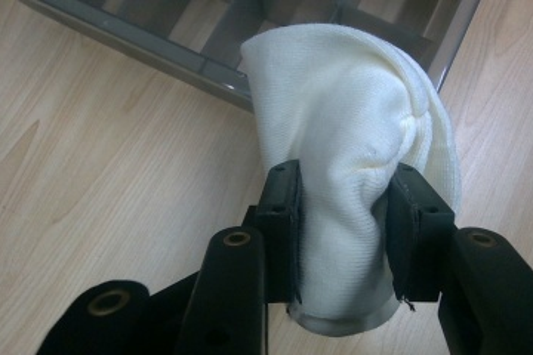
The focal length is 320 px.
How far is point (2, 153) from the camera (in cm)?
22.9
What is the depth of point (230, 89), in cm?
15.0
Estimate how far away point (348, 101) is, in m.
0.09
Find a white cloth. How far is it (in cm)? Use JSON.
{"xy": [351, 113], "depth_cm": 9.2}
